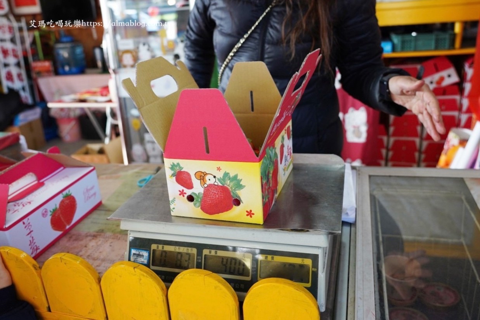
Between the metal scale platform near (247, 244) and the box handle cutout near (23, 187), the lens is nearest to the metal scale platform.
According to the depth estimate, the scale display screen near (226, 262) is 0.98 meters from the camera.
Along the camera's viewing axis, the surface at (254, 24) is 1.48 meters out.
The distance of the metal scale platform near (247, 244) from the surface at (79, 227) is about 0.43 meters.
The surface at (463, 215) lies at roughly 1.26 meters from the camera.
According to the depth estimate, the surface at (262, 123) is 1.16 meters from the camera.
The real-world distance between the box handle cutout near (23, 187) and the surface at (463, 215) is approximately 0.86 meters.
